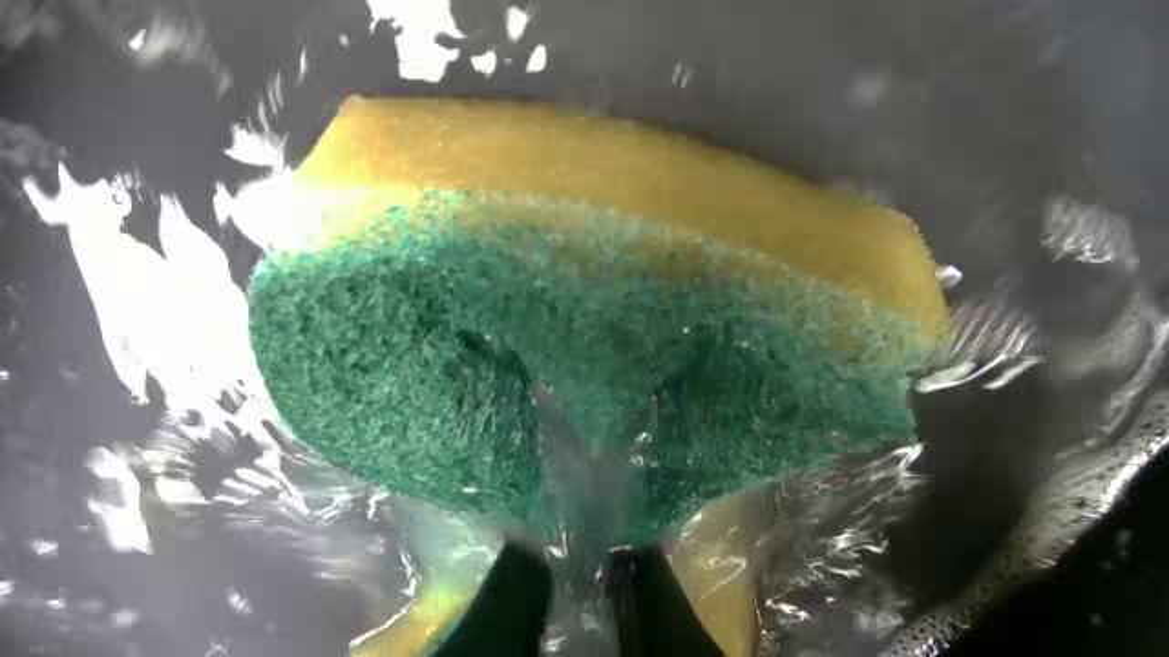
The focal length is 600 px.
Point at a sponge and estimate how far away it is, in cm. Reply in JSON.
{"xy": [585, 347], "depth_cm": 7.3}
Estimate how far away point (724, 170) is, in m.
0.07
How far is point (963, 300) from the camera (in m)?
0.09
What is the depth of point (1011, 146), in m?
0.08
